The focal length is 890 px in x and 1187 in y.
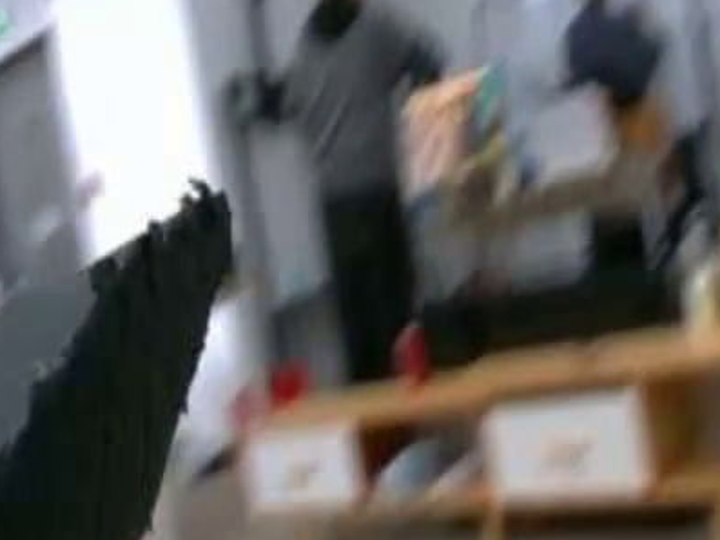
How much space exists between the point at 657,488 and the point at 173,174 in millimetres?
3335

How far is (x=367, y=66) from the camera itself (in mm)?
3383

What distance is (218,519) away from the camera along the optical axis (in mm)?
3662

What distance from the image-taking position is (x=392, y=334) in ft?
11.16

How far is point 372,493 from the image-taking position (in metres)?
2.66

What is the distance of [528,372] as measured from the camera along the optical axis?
91.68 inches

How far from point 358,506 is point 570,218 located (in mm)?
1600

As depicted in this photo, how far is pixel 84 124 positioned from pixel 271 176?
111.1 centimetres

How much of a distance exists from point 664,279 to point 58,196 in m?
4.36

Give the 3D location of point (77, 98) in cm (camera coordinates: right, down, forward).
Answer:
(-154.0, -72.9, 526.9)

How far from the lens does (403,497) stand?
2553 mm

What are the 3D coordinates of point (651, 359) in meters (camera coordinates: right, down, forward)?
(0.697, 0.160, 2.035)

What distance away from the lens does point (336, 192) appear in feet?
11.24

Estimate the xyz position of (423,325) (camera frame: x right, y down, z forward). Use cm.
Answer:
(20.4, 12.3, 271.5)

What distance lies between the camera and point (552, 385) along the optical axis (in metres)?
2.19

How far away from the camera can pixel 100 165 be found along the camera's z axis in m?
5.21
